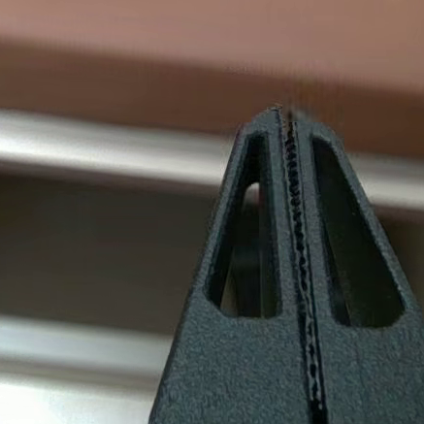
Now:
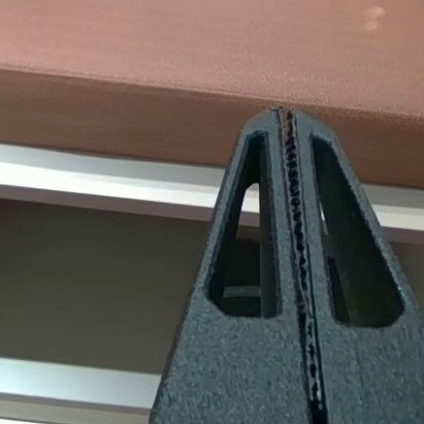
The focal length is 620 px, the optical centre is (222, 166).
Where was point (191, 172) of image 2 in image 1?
[207, 145]
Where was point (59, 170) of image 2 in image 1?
[74, 142]
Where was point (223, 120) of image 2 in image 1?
[240, 93]
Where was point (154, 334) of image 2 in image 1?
[169, 299]
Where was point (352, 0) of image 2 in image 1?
out of view
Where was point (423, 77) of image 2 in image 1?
out of view
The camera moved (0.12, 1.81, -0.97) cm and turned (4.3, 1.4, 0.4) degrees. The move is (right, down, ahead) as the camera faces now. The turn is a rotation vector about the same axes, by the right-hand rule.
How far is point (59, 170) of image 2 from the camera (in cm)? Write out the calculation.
In image 1: (74, 142)
Lens distortion: small
Corrected for the turn = (74, 142) rotated by (-4.3, -1.4, -0.4) degrees = (58, 190)
Shift in y = 190 − 170 = 20 px
Pixels from centre = 190 − 166 = 24 px
Depth = (focal length × move down − pixels from centre × move ahead) ÷ shift = (620 × 1.81 − 24 × (-0.97)) ÷ 20 = (1122.2 − (-23.28)) ÷ 20 = 1145.48 ÷ 20 = 57.3 cm
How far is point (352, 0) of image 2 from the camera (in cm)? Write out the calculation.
In image 1: out of view, so can't triangulate
Depth by eye ≈ 71.0 cm
